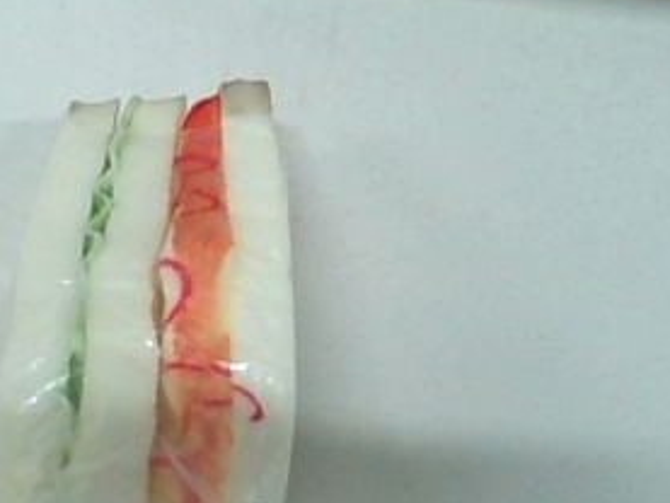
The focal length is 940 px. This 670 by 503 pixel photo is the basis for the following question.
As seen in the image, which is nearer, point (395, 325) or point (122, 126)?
point (122, 126)

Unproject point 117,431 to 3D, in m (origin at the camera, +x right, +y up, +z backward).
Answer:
(-0.030, -0.025, -0.126)

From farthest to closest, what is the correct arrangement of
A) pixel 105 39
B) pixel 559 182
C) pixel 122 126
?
1. pixel 559 182
2. pixel 105 39
3. pixel 122 126

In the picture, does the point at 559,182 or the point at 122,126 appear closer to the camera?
the point at 122,126

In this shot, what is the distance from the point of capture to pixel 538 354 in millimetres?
250

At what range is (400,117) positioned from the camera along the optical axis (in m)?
0.243

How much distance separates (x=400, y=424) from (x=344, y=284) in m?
0.039

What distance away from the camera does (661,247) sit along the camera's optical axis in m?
0.256

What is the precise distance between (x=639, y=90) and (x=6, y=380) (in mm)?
184

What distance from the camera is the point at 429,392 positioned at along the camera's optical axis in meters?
0.244

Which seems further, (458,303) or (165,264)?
(458,303)

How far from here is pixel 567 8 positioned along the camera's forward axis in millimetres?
251

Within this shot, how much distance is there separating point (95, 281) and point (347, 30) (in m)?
0.120

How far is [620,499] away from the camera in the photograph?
254mm

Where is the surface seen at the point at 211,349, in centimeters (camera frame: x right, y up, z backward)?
(-1.8, -1.4, -13.4)

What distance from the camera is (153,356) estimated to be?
13.2 cm

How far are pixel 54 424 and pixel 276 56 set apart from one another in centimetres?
13.4

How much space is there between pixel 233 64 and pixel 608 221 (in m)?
0.103

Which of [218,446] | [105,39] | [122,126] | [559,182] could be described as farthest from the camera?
[559,182]

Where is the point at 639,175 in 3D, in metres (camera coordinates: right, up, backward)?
(0.076, 0.018, -0.255)

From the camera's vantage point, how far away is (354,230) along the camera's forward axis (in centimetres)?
24.0

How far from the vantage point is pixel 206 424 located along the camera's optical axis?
13.0 cm

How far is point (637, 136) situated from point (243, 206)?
0.134 metres
